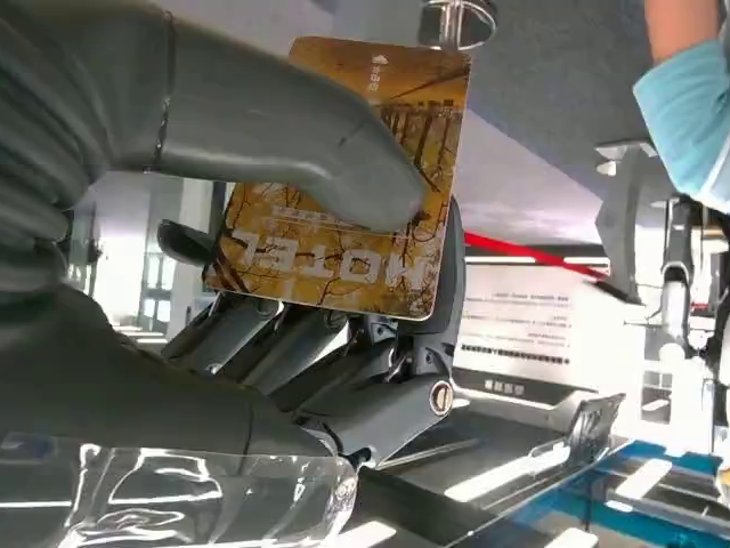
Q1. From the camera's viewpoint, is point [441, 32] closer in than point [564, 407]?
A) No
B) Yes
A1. B

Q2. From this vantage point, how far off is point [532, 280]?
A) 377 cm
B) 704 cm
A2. B

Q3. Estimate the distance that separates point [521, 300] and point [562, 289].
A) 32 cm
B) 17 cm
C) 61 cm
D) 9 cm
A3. C

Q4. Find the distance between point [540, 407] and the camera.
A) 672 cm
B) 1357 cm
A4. A

